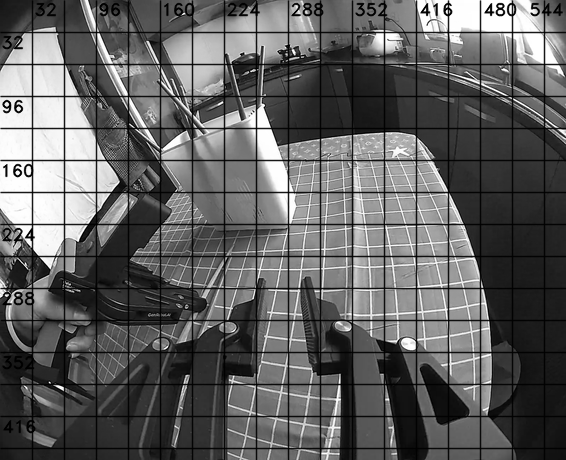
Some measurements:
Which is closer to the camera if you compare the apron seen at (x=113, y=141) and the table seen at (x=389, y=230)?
the table
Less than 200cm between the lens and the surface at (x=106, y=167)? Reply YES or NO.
YES
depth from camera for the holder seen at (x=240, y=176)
about 23.9cm
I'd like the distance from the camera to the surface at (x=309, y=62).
about 133.3cm
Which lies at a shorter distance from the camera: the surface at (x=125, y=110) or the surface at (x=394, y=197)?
the surface at (x=394, y=197)
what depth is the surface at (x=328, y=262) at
about 24.2cm
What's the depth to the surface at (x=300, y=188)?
about 35.4cm
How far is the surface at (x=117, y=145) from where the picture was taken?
about 95.4cm
